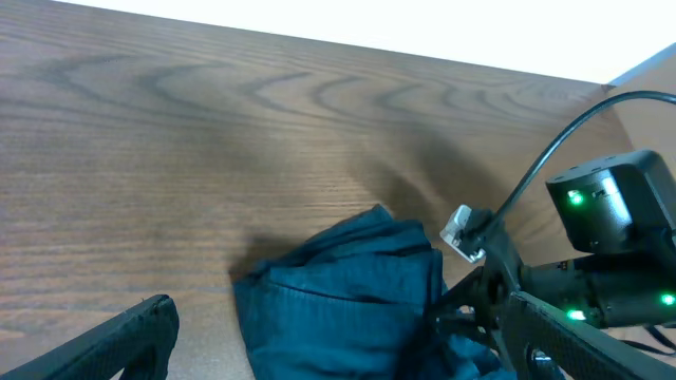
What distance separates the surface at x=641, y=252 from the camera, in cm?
The depth is 23.5cm.

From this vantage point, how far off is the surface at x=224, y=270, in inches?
About 13.6in.

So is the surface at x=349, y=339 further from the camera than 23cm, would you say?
Yes.

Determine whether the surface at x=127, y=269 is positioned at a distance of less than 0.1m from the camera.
No.

